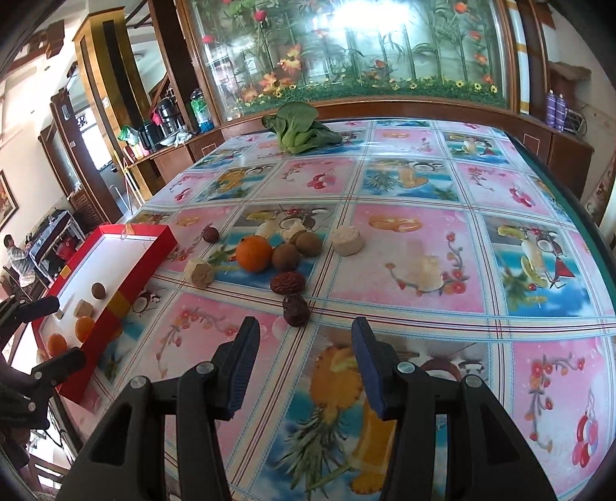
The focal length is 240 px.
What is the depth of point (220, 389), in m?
0.07
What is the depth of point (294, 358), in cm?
14.7
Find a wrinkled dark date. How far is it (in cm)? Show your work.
Location: (295, 310)
Edge pixels: (295, 295), (298, 327)
Size in the image = sqrt((298 - 295)^2 + (327 - 295)^2) = 32 px
Actual size ≈ 2.2 cm
Depth = focal length * actual size / size in the image = 240 * 2.2 / 32 = 16.5 cm
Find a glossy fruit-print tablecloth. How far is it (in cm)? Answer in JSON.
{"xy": [404, 246], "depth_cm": 19.6}
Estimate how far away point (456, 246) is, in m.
0.18
